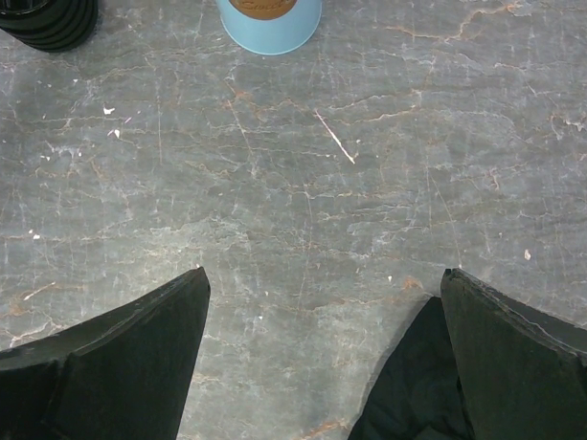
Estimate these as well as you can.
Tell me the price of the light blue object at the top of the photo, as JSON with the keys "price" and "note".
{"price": null, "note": "The price can't be told from the photo."}
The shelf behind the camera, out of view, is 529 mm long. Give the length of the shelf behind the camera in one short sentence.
The shelf behind the camera is 529 mm long.
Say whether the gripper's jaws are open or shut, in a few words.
Open, spread apart
Say whether the black cloth at x=408, y=392 is less than 20in from the pincer tips.
yes
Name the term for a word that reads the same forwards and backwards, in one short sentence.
A word that reads the same both ways is called a palindrome.
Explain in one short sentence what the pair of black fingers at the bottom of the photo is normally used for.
They are normally used for grasping and holding objects.
